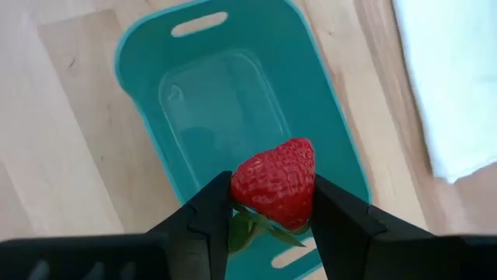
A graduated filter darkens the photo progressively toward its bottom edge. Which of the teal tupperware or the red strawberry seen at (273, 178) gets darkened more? The red strawberry.
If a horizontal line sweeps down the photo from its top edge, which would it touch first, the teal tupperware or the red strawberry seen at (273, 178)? The teal tupperware.
